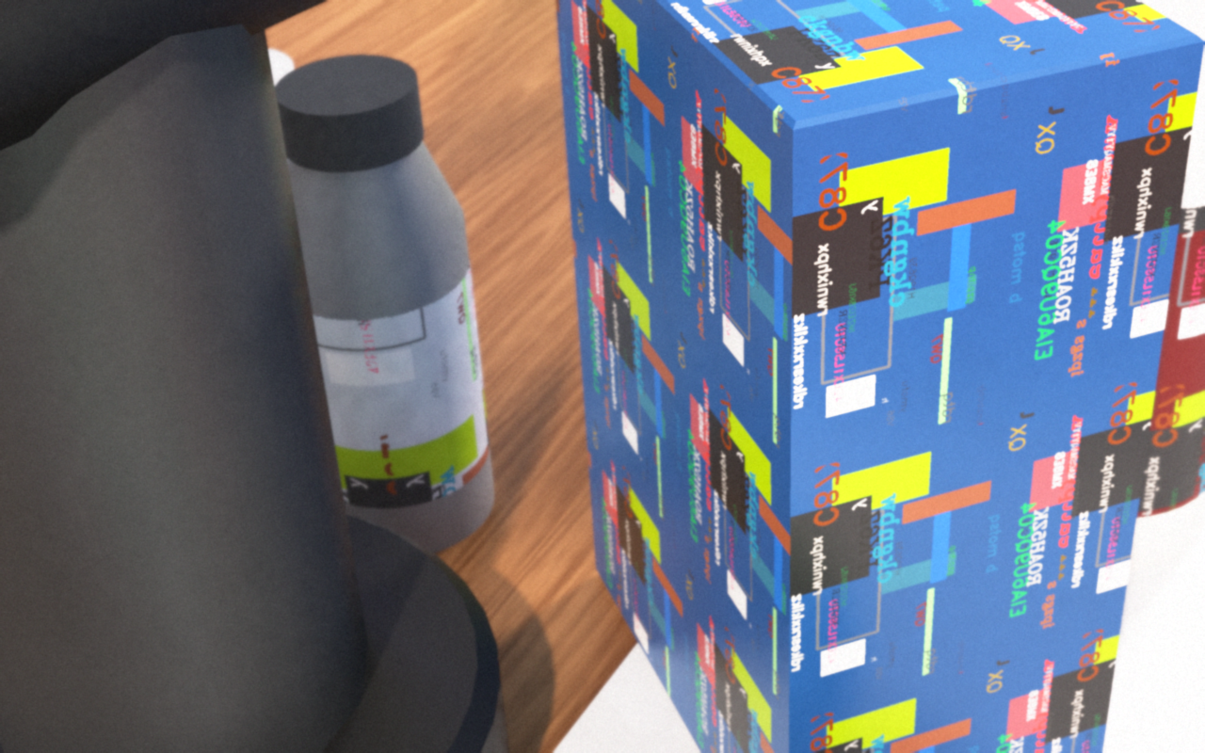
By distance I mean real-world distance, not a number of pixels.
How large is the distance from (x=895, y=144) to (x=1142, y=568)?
0.618 feet

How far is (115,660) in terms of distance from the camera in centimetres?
28.8

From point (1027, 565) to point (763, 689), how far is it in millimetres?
50

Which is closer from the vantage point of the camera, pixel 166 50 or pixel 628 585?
pixel 166 50

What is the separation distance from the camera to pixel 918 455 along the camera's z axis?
281 millimetres

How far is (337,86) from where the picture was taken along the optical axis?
0.375 metres

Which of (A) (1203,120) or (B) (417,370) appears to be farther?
(B) (417,370)

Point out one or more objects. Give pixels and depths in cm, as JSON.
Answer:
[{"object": "bottle", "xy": [389, 298], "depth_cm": 38.1}]

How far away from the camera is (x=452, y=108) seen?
0.621 metres

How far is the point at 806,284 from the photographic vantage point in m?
0.256

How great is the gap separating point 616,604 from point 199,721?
0.125 metres

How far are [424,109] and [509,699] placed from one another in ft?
0.963

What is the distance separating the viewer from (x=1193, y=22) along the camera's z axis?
0.337m

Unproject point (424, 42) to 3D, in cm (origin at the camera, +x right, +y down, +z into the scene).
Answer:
(-6.6, -12.4, 66.9)

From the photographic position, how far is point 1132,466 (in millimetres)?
300

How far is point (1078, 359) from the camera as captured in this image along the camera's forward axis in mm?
282

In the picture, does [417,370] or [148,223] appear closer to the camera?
[148,223]

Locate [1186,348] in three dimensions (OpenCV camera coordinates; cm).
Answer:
(12.0, -0.6, 37.0)
